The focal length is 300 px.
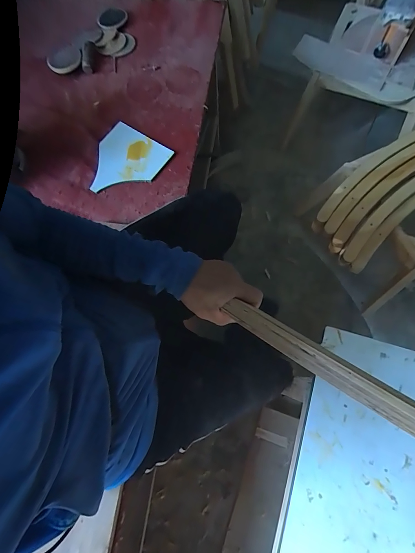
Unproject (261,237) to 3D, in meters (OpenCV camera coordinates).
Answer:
(0.262, -0.187, 1.446)

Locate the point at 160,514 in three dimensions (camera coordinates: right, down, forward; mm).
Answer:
(-178, 893, 1128)

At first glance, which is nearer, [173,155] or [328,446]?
[328,446]

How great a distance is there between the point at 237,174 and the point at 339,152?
0.543 m

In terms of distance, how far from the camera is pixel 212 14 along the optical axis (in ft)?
2.894

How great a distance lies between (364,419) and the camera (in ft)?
1.598

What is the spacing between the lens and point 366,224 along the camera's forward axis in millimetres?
965

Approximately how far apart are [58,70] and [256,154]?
2.944ft

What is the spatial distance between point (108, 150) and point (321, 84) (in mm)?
998

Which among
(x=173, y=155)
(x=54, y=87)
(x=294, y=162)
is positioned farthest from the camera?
(x=294, y=162)

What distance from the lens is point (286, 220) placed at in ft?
4.635

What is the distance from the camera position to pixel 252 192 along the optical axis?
1.529 meters

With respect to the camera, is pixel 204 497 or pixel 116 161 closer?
pixel 116 161

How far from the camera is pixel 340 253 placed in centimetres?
95.8

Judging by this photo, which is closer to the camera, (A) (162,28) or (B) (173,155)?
(B) (173,155)

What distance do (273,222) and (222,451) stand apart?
1.005m

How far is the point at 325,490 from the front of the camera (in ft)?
1.506

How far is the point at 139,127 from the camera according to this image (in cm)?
78.6

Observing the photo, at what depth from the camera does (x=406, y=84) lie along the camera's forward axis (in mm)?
1182

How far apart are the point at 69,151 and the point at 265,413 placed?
2.985ft

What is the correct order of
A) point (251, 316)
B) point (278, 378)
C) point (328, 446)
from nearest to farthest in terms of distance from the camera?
point (251, 316), point (328, 446), point (278, 378)

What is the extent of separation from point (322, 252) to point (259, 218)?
0.334 m

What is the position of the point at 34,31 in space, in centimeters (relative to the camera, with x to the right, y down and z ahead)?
(-52.3, -74.1, 90.8)
